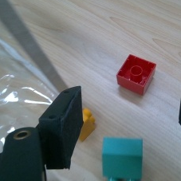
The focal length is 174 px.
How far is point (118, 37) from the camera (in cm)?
23.6
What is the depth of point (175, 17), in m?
0.245
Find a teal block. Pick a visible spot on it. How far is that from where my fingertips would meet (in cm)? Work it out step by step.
Where the fingertips would meet: pixel (130, 95), depth ≈ 11.2 cm
Teal block: pixel (122, 156), depth ≈ 13.2 cm
Forward = object depth - fingertip depth = 13.2 - 11.2 = 2.0 cm
Right of the fingertips ≈ -0.5 cm
Down from the fingertips ≈ 4.8 cm
Straight-line distance = √(forward² + right² + down²) = √(2.0² + (-0.5)² + 4.8²) = 5.2 cm
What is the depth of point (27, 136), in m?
0.064
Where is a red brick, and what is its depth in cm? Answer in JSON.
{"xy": [136, 73], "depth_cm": 19.1}
